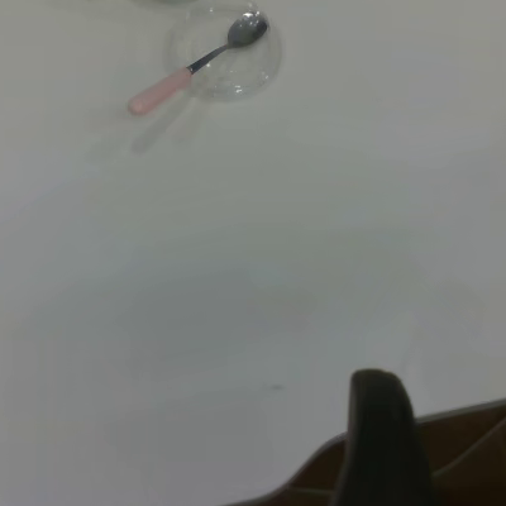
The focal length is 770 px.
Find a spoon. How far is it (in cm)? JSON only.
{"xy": [251, 27], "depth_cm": 59.7}
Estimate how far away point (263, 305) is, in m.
0.504
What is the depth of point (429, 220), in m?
0.527
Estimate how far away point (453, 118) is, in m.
0.561
